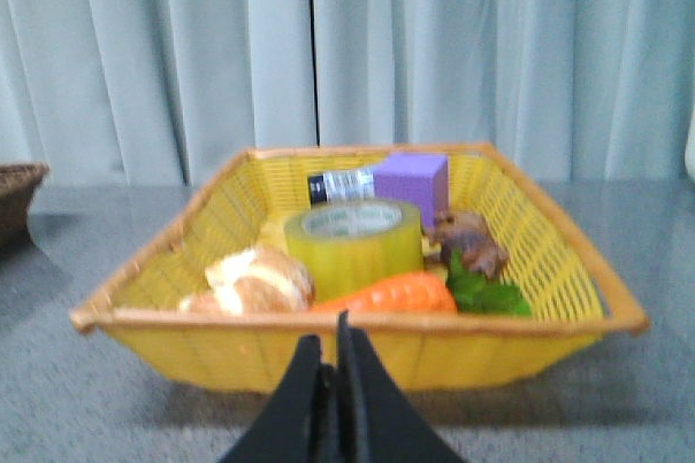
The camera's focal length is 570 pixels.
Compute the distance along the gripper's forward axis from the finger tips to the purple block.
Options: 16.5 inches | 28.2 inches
16.5 inches
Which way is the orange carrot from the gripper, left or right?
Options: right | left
right
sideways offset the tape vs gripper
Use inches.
Right: 0.6 inches
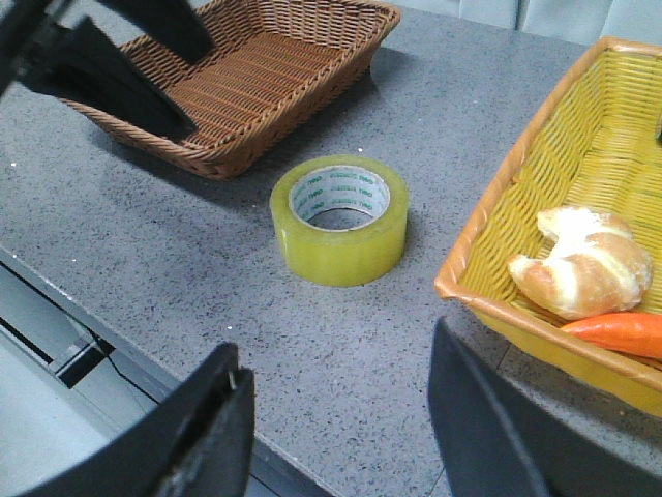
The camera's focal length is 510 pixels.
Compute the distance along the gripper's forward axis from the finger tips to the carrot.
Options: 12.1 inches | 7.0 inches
7.0 inches
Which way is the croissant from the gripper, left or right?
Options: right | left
right
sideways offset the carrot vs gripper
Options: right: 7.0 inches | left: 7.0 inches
right: 7.0 inches
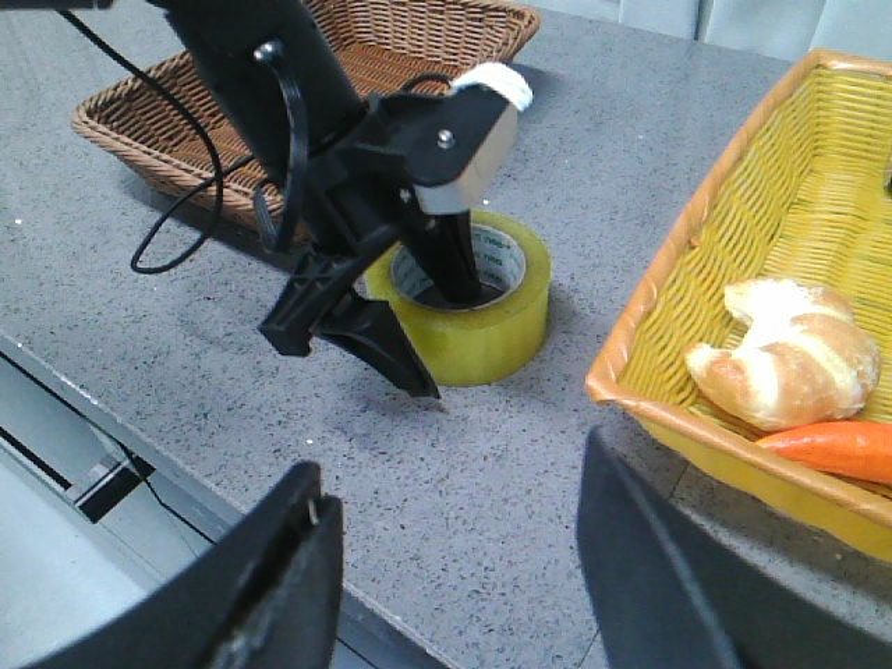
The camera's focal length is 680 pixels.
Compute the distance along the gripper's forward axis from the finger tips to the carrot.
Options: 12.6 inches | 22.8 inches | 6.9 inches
6.9 inches
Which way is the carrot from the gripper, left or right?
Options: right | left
right
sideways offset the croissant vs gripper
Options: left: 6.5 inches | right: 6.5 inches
right: 6.5 inches
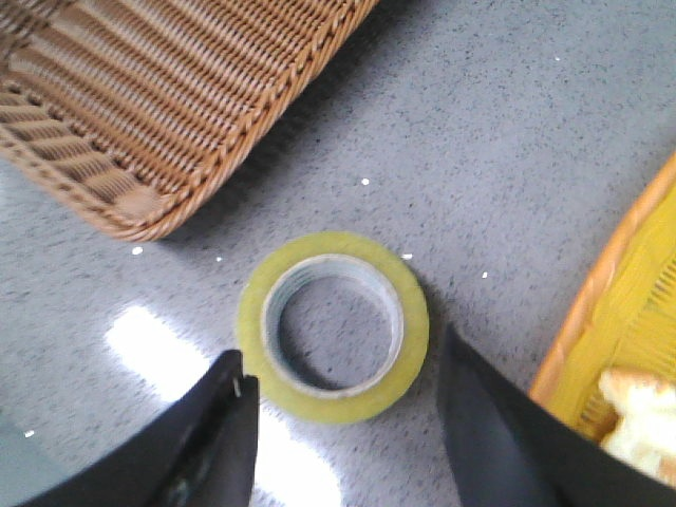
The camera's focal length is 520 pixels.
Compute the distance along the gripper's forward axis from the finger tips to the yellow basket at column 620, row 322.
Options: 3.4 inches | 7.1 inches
7.1 inches
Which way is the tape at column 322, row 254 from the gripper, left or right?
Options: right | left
left
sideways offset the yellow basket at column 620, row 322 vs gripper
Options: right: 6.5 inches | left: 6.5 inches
right: 6.5 inches
